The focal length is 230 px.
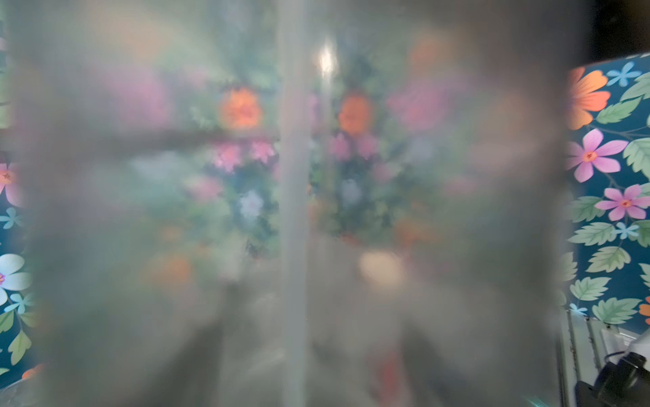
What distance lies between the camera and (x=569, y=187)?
50.5 centimetres

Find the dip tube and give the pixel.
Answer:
[294,211]

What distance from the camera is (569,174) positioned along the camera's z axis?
502 mm

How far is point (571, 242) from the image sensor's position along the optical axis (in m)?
0.517

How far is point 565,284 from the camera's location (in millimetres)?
533

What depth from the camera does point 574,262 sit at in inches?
20.45

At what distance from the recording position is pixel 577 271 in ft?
1.705
